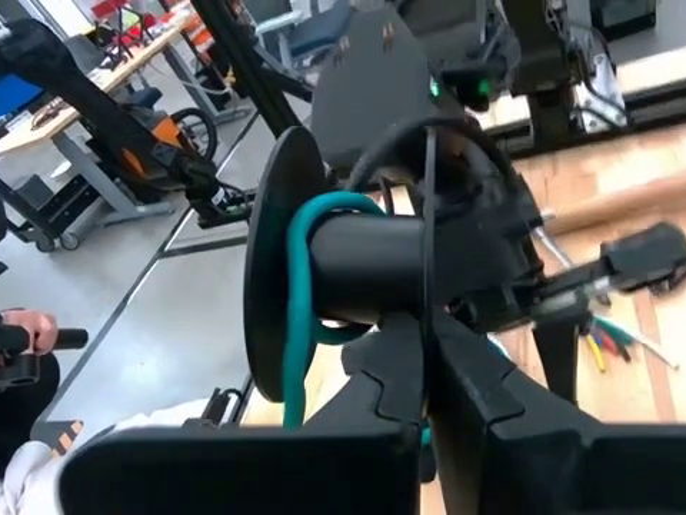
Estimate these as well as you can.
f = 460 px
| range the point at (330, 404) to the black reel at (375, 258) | 5.3 cm |
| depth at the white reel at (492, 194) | not found |
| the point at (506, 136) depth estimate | 64.8 cm |
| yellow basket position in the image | no yellow basket visible |
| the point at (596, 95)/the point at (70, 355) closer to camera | the point at (596, 95) |
